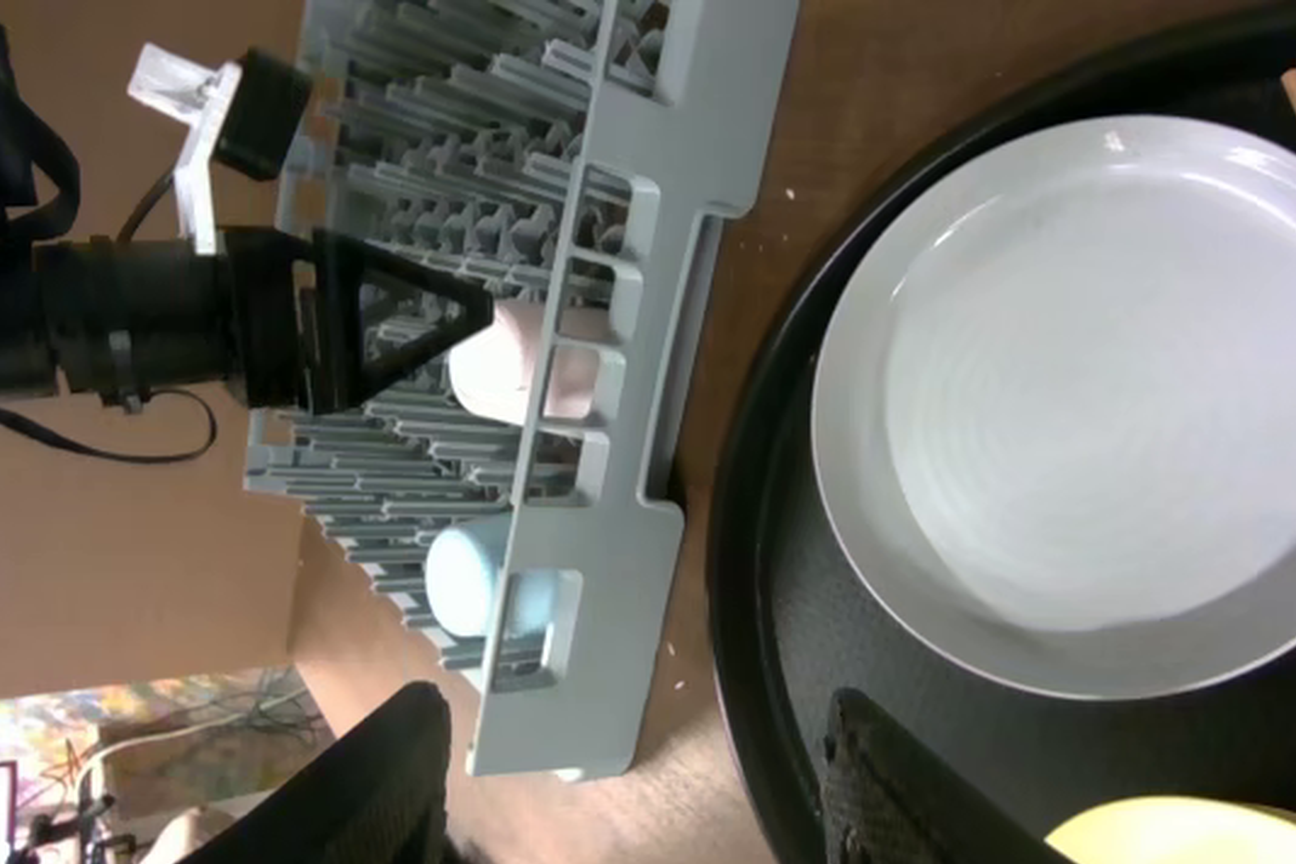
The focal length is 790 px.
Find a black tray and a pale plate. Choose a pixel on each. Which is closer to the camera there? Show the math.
Black tray: at (1292, 739), depth ~ 22.0 cm
Pale plate: at (1112, 379), depth ~ 26.0 cm
Depths: 22.0 < 26.0
Closer to the camera: black tray
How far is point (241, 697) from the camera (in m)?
2.326
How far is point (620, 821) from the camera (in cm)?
45.3
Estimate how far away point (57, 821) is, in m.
2.085
